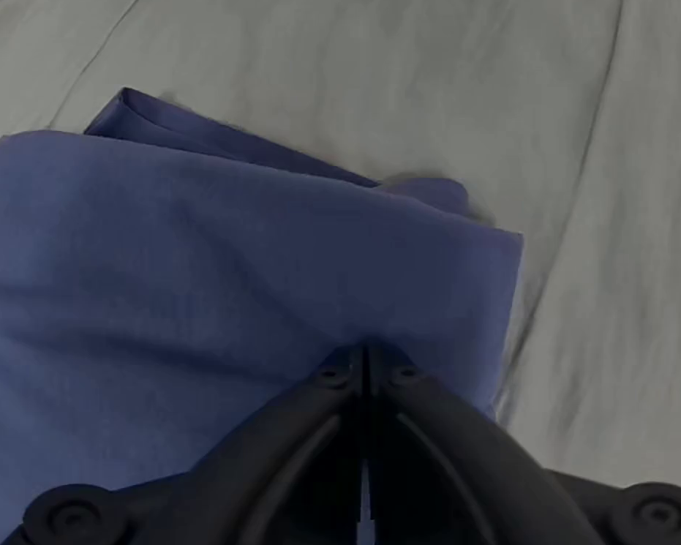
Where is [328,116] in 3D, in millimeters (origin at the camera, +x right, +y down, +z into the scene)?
(-5, -61, 156)

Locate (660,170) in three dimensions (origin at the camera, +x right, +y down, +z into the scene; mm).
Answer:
(130, -34, 132)

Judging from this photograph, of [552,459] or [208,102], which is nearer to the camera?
[552,459]

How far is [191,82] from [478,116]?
0.423ft

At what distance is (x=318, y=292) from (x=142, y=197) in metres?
0.076

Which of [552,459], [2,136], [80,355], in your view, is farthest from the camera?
[2,136]

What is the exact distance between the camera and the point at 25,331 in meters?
0.149

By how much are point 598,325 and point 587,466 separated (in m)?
0.050

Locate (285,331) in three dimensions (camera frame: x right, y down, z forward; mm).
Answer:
(-18, 20, 136)

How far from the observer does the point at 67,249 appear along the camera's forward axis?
0.148 metres

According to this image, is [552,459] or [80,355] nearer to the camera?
[552,459]

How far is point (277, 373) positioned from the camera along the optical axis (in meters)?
0.136

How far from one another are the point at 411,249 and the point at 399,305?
18mm

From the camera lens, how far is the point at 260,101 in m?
0.162

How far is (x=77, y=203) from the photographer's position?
14.8cm

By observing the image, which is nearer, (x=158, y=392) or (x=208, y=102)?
(x=158, y=392)

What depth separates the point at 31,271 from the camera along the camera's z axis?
0.150 metres

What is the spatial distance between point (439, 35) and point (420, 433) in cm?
16.0

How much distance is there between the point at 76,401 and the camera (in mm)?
142

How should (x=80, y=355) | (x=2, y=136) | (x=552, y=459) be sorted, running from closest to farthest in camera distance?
1. (x=552, y=459)
2. (x=80, y=355)
3. (x=2, y=136)

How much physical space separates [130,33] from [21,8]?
149 millimetres

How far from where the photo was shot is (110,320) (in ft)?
0.470

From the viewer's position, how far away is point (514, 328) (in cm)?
13.4
